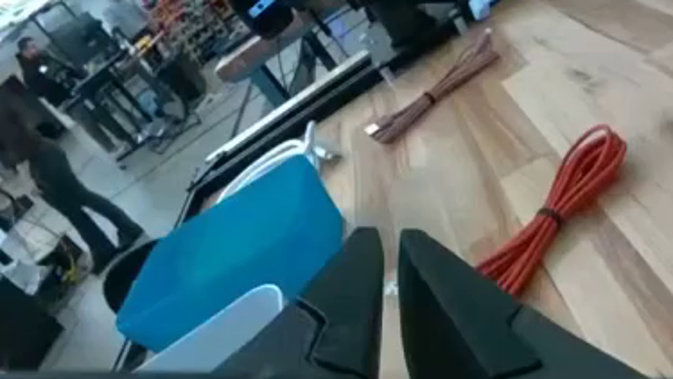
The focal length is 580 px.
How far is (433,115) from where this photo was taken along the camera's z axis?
57.6 centimetres

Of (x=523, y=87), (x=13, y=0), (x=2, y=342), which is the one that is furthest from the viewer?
(x=13, y=0)

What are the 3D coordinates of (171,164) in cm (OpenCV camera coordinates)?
(-141.1, -21.9, 498.7)

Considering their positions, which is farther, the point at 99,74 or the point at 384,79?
the point at 99,74

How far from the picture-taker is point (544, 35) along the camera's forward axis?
0.559m

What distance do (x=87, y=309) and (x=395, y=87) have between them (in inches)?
139.01

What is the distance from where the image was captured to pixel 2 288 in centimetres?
343.3

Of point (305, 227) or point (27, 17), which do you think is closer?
point (305, 227)

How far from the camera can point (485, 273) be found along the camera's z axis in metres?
0.346

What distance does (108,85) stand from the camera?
16.546 feet

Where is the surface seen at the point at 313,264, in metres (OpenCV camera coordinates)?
(-0.017, 0.056, 0.442)

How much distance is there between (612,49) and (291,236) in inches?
11.78

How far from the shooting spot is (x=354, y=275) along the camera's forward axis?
8.4cm

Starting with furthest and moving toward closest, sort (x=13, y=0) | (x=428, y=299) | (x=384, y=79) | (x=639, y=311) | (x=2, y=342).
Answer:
(x=13, y=0) → (x=2, y=342) → (x=384, y=79) → (x=639, y=311) → (x=428, y=299)

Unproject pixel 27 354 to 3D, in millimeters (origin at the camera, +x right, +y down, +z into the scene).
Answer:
(-1770, 945, 3375)

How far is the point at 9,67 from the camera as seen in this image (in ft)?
15.291

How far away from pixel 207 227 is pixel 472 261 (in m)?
0.280

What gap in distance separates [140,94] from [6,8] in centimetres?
123.2

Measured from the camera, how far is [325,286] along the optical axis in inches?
3.16

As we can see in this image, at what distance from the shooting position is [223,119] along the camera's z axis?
5.079m

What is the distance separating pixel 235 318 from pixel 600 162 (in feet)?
0.765

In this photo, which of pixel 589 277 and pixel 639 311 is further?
pixel 589 277

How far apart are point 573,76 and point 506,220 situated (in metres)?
0.162
